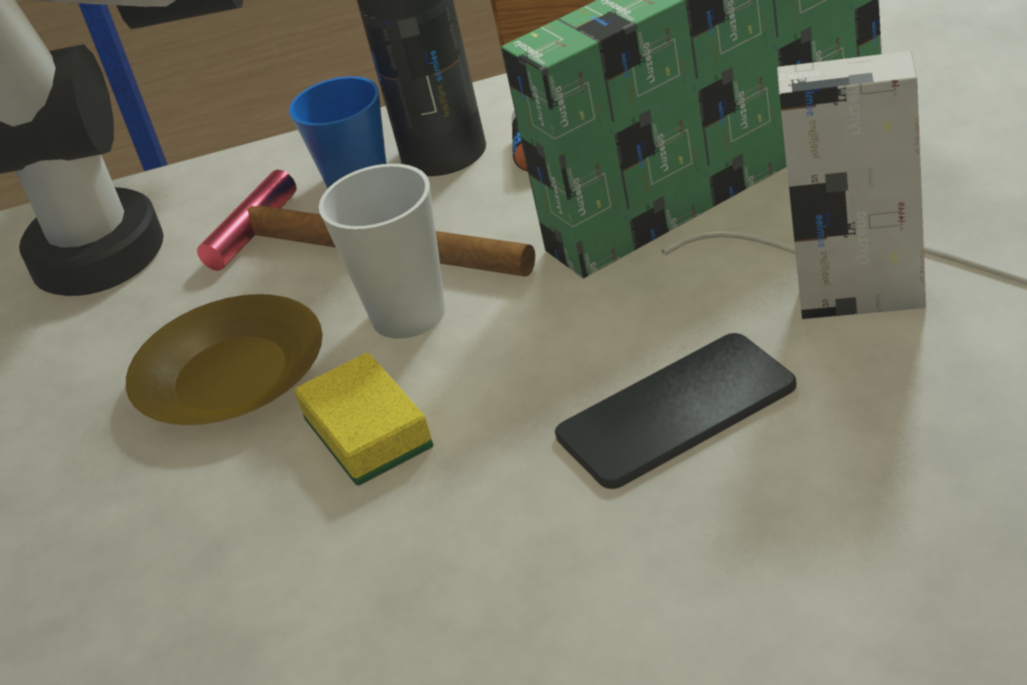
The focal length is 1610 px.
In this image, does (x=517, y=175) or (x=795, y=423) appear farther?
(x=517, y=175)

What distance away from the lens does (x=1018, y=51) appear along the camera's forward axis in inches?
53.10

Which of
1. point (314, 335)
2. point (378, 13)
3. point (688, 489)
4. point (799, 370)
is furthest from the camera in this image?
point (378, 13)

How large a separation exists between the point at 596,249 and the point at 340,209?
19.3 cm

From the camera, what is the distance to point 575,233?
3.902 ft

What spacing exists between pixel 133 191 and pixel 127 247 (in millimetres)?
78

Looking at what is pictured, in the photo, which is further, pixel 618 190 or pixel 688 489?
pixel 618 190

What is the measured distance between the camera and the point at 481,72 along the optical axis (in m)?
3.456

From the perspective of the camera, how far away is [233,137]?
343.9 cm

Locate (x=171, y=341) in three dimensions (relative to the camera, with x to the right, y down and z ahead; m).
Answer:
(-0.261, -0.001, 1.229)

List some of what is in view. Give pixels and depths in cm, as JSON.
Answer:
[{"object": "cup", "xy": [388, 249], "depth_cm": 113.9}, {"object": "hammer", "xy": [312, 230], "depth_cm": 130.2}]

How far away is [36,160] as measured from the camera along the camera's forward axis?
127.0cm

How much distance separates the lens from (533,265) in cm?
123.4

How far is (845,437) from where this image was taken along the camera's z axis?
1.030m

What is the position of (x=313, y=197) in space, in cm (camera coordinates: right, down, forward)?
(-17.1, -12.4, 138.0)

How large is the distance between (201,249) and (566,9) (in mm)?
1078

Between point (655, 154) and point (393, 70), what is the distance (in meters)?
0.247

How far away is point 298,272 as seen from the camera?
4.250ft
